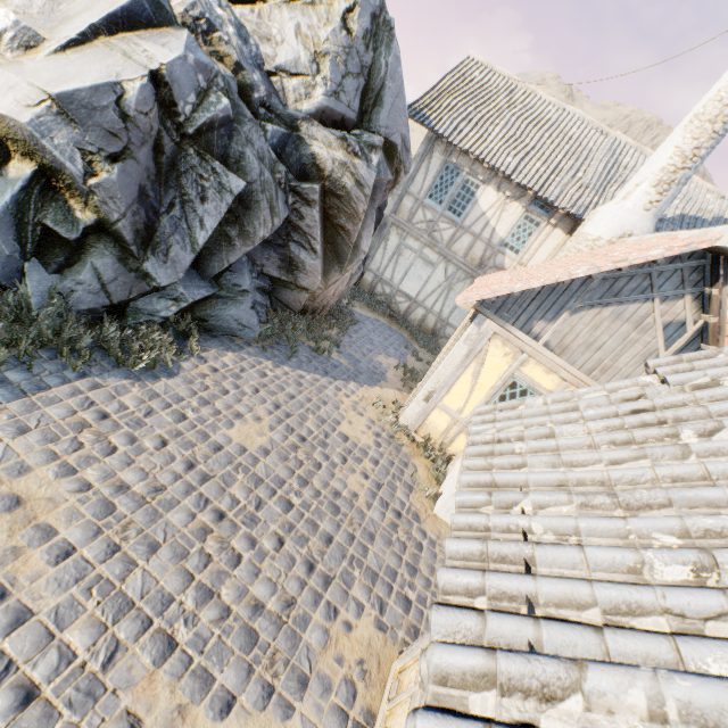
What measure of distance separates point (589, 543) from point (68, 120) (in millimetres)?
7336

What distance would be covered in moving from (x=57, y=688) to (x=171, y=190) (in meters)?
6.38

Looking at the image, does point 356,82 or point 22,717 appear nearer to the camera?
point 22,717

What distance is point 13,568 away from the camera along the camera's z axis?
10.3ft

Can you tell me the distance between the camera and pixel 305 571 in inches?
173

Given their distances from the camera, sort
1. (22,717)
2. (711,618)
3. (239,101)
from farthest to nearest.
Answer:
(239,101) → (22,717) → (711,618)

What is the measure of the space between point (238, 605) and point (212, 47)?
885 cm

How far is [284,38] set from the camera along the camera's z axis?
24.7 ft

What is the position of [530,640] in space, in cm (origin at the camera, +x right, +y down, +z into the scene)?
(57, 94, 124)

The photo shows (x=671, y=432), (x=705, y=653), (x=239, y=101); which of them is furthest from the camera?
(x=239, y=101)

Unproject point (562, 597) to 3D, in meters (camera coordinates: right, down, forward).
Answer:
(0.74, 0.87, 1.36)

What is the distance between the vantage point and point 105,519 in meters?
3.78

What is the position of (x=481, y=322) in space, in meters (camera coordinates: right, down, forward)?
(2.19, -0.77, 6.77)

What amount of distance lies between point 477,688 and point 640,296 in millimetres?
6564

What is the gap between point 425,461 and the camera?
24.7 feet

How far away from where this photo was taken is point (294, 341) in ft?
27.6

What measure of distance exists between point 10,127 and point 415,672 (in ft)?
27.1

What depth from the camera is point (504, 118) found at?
39.4 ft

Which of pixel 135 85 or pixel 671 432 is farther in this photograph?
pixel 135 85

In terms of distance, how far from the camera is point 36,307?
5.34 meters

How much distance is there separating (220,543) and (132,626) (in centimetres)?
106

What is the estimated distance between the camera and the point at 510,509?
1.90m

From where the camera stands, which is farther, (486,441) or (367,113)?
(367,113)
